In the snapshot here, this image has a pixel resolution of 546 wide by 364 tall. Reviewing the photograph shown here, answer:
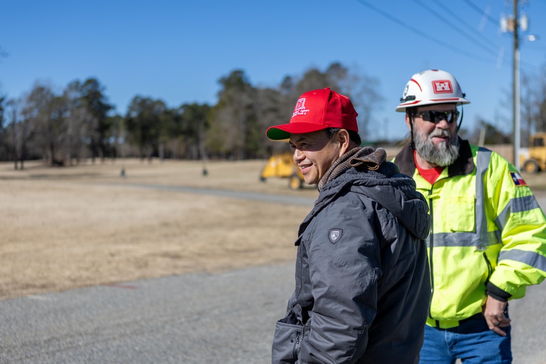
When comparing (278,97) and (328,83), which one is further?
(278,97)

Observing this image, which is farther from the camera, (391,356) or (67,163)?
(67,163)

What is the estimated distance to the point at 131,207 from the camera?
18.2m

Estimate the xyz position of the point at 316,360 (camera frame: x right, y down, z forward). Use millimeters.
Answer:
(139, 565, 1580)

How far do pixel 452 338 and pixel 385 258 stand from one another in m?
1.25

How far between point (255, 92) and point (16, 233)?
230ft

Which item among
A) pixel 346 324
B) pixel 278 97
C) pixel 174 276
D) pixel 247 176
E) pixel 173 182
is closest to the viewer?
pixel 346 324

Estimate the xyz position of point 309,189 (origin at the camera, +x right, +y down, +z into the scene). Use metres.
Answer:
(2.06, 0.40, 28.38)

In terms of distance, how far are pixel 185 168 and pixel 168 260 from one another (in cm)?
5409

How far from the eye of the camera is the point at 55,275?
731 cm

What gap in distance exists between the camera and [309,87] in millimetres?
51969

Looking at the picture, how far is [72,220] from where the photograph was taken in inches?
579

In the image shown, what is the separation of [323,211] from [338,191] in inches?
3.3

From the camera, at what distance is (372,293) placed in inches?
60.7

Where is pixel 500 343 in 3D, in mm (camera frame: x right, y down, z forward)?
(1160, 823, 2543)

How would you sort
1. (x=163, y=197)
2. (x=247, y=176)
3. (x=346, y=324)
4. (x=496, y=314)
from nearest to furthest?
1. (x=346, y=324)
2. (x=496, y=314)
3. (x=163, y=197)
4. (x=247, y=176)

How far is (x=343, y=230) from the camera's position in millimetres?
1557

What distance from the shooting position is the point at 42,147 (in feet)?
248

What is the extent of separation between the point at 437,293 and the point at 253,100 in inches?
3078

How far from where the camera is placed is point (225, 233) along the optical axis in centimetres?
1258

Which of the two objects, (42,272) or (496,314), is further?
(42,272)

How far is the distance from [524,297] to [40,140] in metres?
76.6

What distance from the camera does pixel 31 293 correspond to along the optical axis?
6.13m
